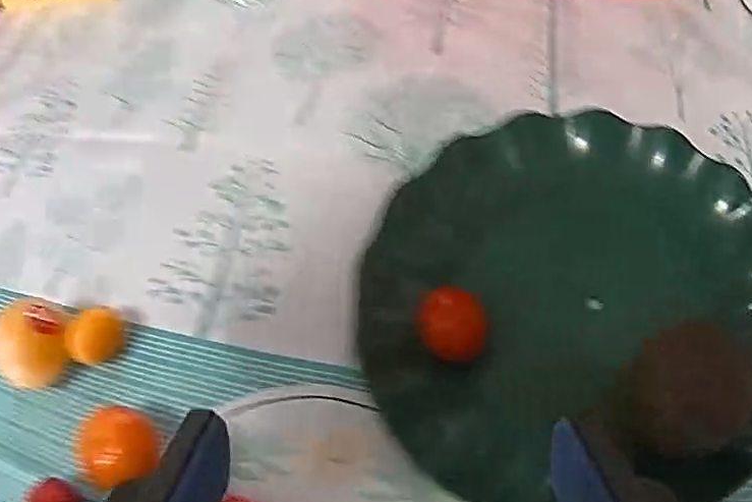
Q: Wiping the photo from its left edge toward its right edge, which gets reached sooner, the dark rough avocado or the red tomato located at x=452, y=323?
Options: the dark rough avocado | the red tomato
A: the red tomato
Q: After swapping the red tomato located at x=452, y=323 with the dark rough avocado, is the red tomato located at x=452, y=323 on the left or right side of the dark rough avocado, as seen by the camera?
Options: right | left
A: right
